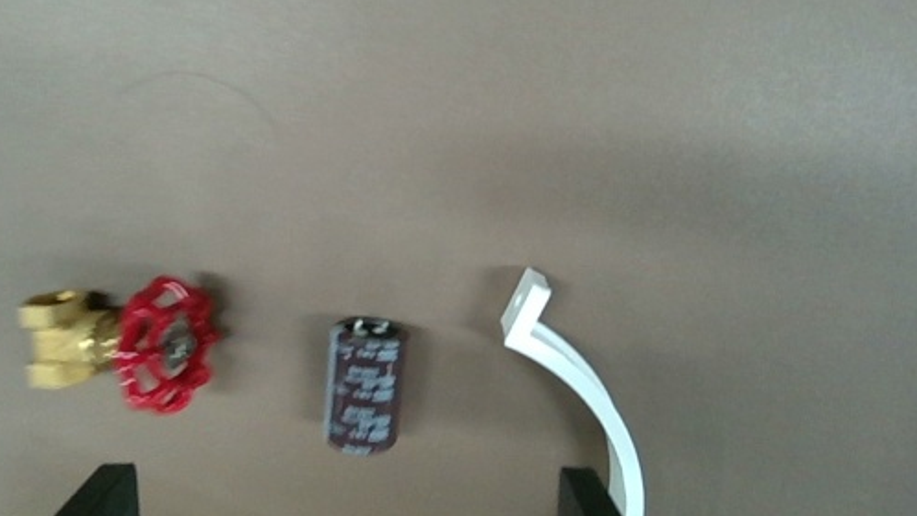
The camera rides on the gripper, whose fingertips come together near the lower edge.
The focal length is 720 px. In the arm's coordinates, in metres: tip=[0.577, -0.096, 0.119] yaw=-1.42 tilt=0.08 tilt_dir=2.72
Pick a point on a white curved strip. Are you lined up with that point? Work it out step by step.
White curved strip: pixel (593, 404)
Going straight down, the gripper lands at: (377, 359)
Offset right in the image ≈ 0.081 m
Offset up in the image ≈ -0.018 m
Image right, in the arm's axes = (cos(yaw), sin(yaw)) = (cos(-1.42), sin(-1.42)) = (0.150, -0.989)
Image up, in the arm's axes = (-sin(yaw), cos(yaw)) = (0.989, 0.150)
Move = offset right × image right + offset up × image up = 0.081 × (0.150, -0.989) + (-0.018) × (0.989, 0.150) = (-0.006, -0.083) m
Goal = tip + move = (0.577, -0.096) + (-0.006, -0.083) = (0.571, -0.179) m
Length of the move = √((-0.006)² + (-0.083)²) = 0.083 m
Lined up (within 0.02 m)? 0.083 ≥ 0.02, so no
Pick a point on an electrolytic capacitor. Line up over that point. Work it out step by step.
Electrolytic capacitor: pixel (371, 387)
Going straight down, the gripper lands at: (377, 359)
Offset right in the image ≈ -0.003 m
Offset up in the image ≈ -0.012 m
Image right, in the arm's axes = (cos(yaw), sin(yaw)) = (cos(-1.42), sin(-1.42)) = (0.150, -0.989)
Image up, in the arm's axes = (-sin(yaw), cos(yaw)) = (0.989, 0.150)
Move = offset right × image right + offset up × image up = -0.003 × (0.150, -0.989) + (-0.012) × (0.989, 0.150) = (-0.012, 0.001) m
Goal = tip + move = (0.577, -0.096) + (-0.012, 0.001) = (0.565, -0.095) m
Length of the move = √((-0.012)² + 0.001²) = 0.012 m
Lined up before the move (within 0.02 m)? 0.012 < 0.02, so yes
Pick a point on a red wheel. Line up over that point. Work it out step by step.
Red wheel: pixel (150, 343)
Going straight down, the gripper lands at: (377, 359)
Offset right in the image ≈ -0.080 m
Offset up in the image ≈ 0.010 m
Image right, in the arm's axes = (cos(yaw), sin(yaw)) = (cos(-1.42), sin(-1.42)) = (0.150, -0.989)
Image up, in the arm's axes = (-sin(yaw), cos(yaw)) = (0.989, 0.150)
Move = offset right × image right + offset up × image up = -0.080 × (0.150, -0.989) + 0.010 × (0.989, 0.150) = (-0.002, 0.081) m
Goal = tip + move = (0.577, -0.096) + (-0.002, 0.081) = (0.575, -0.015) m
Length of the move = √((-0.002)² + 0.081²) = 0.081 m
Lined up before the move (within 0.02 m)? 0.081 ≥ 0.02, so no
